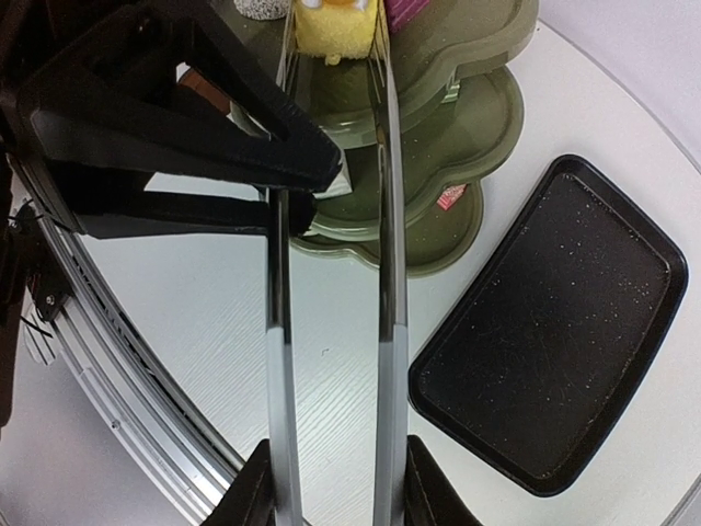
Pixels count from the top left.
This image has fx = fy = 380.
Q: Report fingertip-to-black tray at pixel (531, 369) range. [centimetres]
A: 34.5 cm
